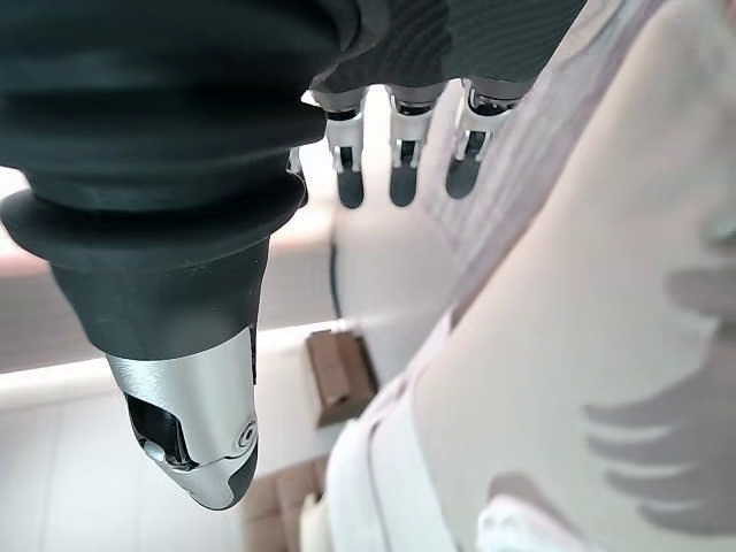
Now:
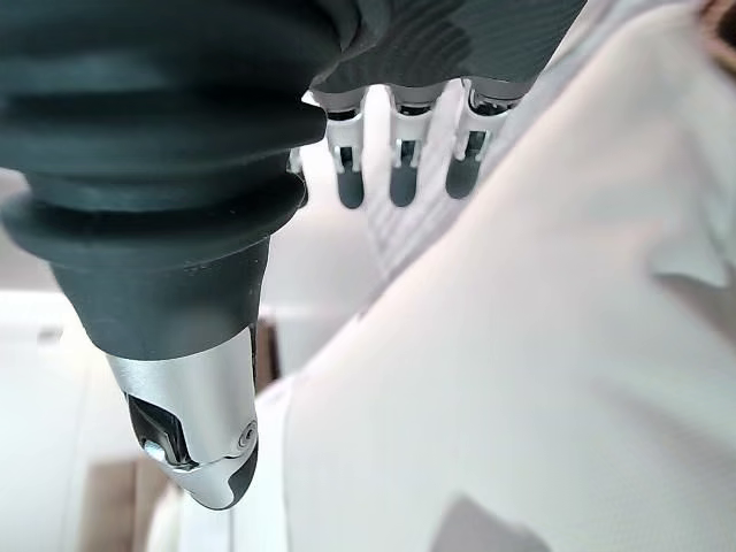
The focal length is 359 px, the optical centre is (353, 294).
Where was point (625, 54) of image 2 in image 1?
[656, 48]
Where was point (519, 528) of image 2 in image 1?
[646, 470]
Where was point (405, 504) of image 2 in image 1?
[544, 468]
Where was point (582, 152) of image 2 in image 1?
[636, 150]
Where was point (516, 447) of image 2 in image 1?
[631, 408]
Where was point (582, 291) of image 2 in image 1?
[660, 273]
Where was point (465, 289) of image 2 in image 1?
[556, 287]
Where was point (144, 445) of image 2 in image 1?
on the gripper
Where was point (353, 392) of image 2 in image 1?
[474, 386]
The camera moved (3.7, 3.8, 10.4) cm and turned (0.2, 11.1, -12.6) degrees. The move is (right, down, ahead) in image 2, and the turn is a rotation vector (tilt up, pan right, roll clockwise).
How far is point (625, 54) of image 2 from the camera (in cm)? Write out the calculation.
Same point in image 1: (656, 48)
Lens distortion: small
Corrected for the turn = (656, 48) rotated by (-0.2, -11.1, 12.6) degrees = (590, 138)
Shift in y = 138 - 54 = 84 px
Pixels from centre = 138 - 294 = -156 px
Depth = (focal length * move down - pixels from centre * move ahead) / shift = (359 * 3.8 - (-156) * 10.4) / 84 = (1364.2 - (-1622.4)) / 84 = 2986.6 / 84 = 35.6 cm
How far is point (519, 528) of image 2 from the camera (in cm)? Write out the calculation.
Same point in image 1: (646, 470)
Lens distortion: small
Corrected for the turn = (646, 470) rotated by (-0.2, -11.1, 12.6) degrees = (507, 498)
Shift in y = 498 - 528 = -30 px
Pixels from centre = 498 - 294 = 204 px
Depth = (focal length * move down - pixels from centre * move ahead) / shift = (359 * 3.8 - 204 * 10.4) / (-30) = (1364.2 - 2121.6) / (-30) = -757.4 / (-30) = 25.2 cm
